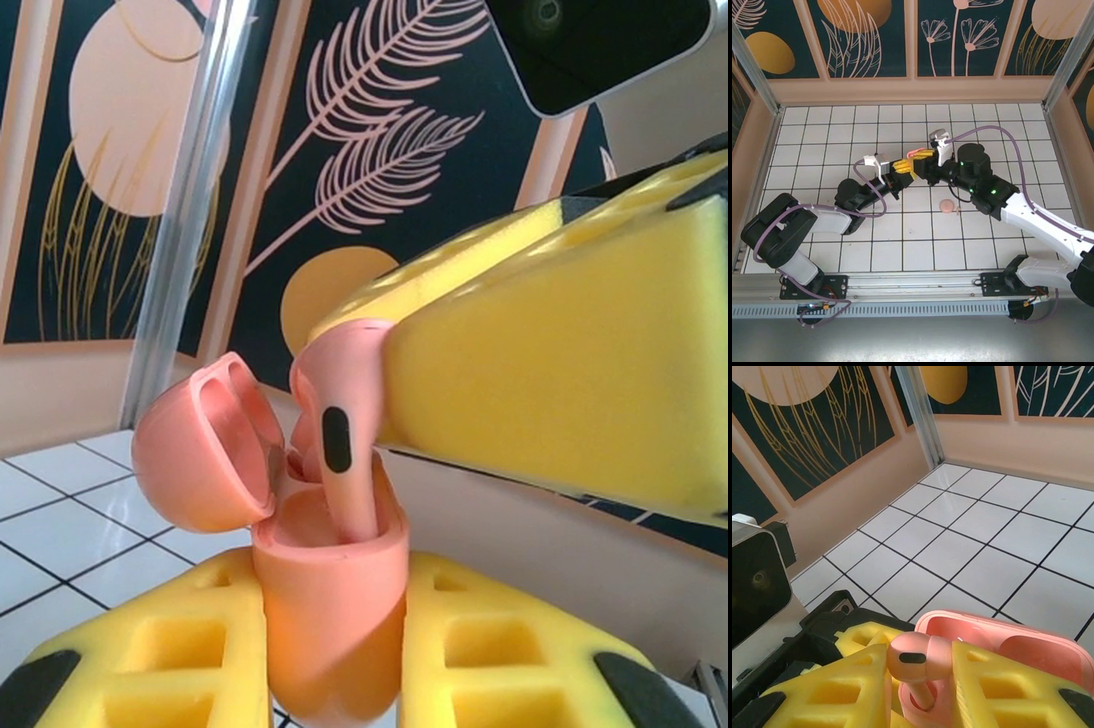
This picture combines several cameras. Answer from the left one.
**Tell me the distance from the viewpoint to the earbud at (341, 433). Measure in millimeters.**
Approx. 75 mm

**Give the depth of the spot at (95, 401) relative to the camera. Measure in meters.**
Approx. 0.768 m

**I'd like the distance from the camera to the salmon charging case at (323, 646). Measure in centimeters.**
Approx. 7.8 cm

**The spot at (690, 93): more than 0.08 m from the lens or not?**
Yes

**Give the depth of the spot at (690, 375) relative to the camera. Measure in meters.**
Approx. 0.065 m

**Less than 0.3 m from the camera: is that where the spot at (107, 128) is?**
No

